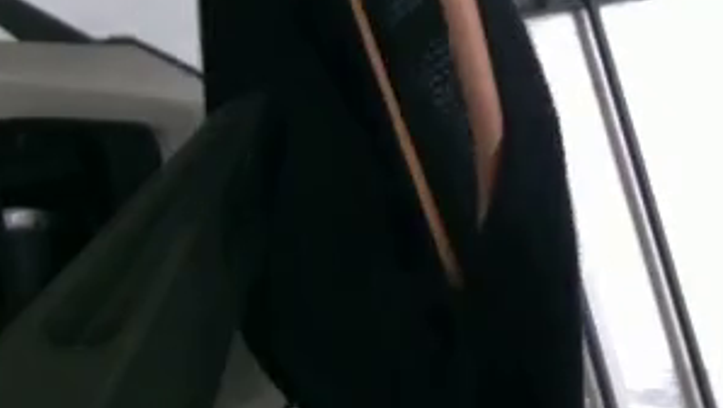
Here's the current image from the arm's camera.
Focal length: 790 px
From where the picture was taken, point x=103, y=61 is about eight hundred nineteen millimetres away.
Point x=595, y=353 and point x=183, y=3 sit about seven hundred sixty-eight millimetres from each other.
Along the camera's viewing axis, point x=137, y=134 is eight hundred nine millimetres out.
